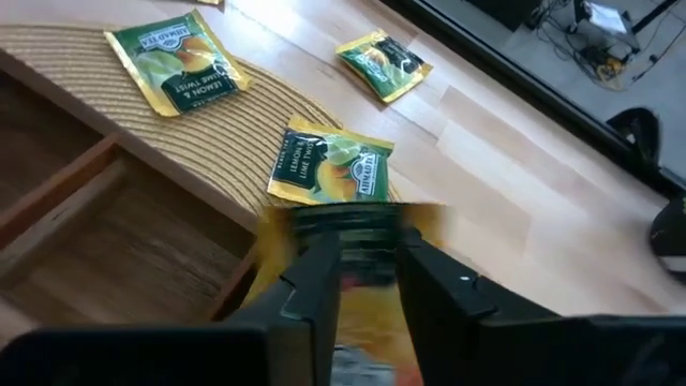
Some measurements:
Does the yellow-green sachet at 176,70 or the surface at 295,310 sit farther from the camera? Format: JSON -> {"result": "yellow-green sachet at 176,70"}
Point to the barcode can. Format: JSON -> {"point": null}
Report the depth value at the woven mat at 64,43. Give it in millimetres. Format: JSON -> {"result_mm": 214}
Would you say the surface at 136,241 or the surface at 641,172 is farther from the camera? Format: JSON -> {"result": "surface at 641,172"}
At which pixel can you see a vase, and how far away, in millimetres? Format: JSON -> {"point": null, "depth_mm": null}
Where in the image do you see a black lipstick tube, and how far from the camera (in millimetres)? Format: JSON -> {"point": null, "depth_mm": null}
